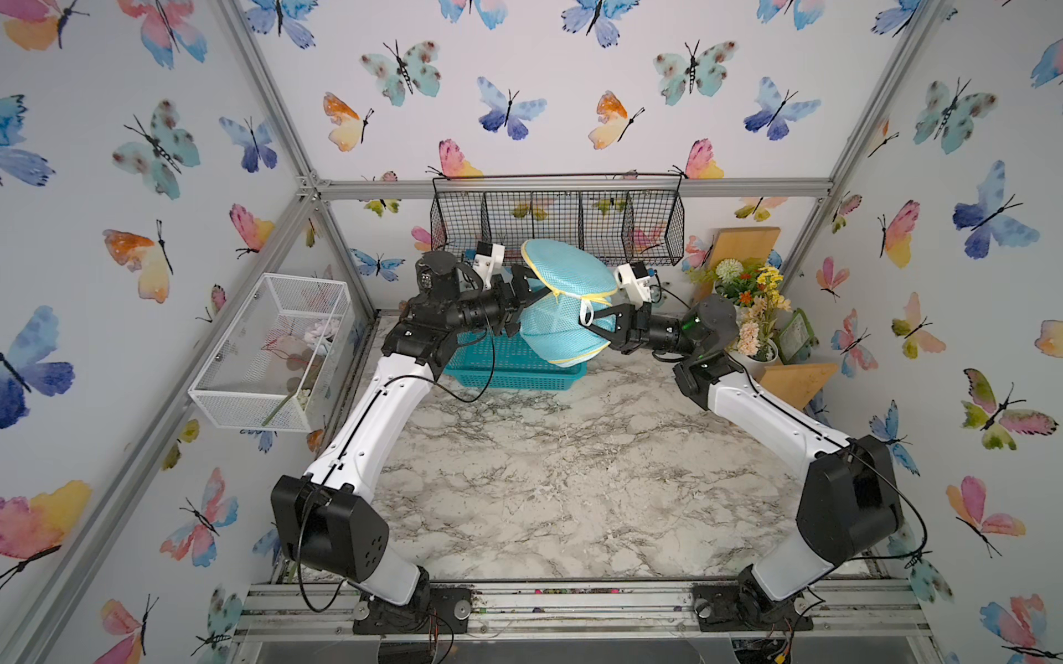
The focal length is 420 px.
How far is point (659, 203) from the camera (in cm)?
96.3
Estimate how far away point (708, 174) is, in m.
0.96
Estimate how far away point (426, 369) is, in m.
0.53
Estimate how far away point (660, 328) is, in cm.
65.1
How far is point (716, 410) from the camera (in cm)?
61.8
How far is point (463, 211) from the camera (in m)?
0.98
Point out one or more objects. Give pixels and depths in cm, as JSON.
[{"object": "large white flower pot", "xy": [742, 276], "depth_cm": 99.8}]
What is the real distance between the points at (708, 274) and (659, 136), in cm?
34.8
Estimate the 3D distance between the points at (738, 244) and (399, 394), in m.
0.89
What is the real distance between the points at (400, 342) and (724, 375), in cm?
46.3
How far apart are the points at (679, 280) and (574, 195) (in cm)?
40.3
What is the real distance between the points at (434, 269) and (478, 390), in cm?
55.2
